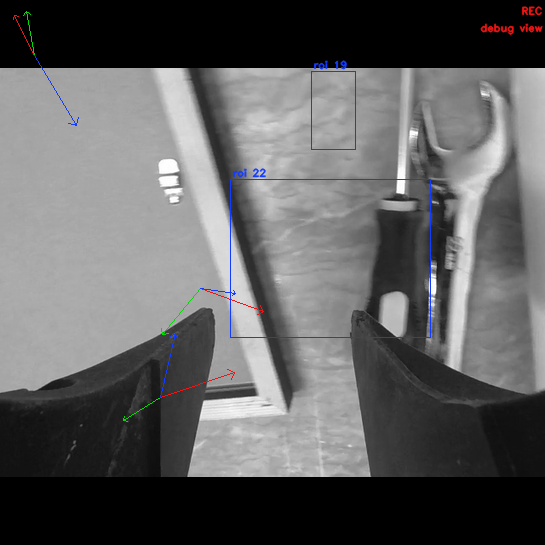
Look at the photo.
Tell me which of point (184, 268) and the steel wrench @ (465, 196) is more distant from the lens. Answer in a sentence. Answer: Comparing the steel wrench @ (465, 196) and point (184, 268), the more distant object is point (184, 268).
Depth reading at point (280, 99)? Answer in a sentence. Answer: Relative to the camera, point (280, 99) sits at a depth of 17.5 cm.
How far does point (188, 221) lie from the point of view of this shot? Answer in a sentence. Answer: The estimated depth of point (188, 221) from the camera is 20.0 cm.
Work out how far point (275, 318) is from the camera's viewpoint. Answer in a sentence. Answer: The camera is separated from point (275, 318) by 21.7 cm.
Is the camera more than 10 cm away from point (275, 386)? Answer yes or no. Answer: yes
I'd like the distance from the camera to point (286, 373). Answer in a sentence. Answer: The camera depth at point (286, 373) is 22.6 cm.
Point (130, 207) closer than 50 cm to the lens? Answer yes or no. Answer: yes
